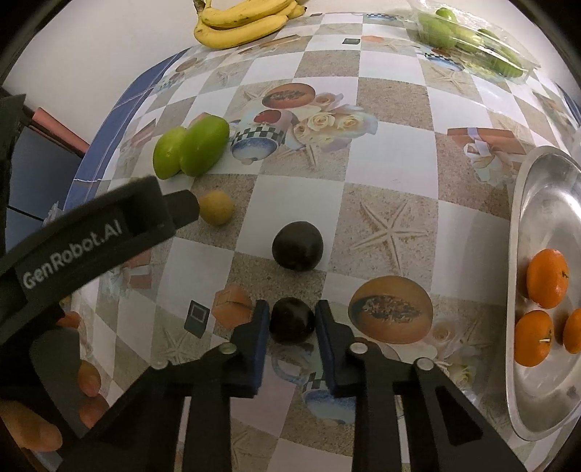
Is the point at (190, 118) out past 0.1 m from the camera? Yes
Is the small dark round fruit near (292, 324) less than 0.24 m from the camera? Yes
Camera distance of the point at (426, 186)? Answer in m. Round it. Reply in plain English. The point at (426, 186) sits about 0.13 m away.
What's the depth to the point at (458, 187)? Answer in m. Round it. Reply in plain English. Its depth is about 0.12 m.
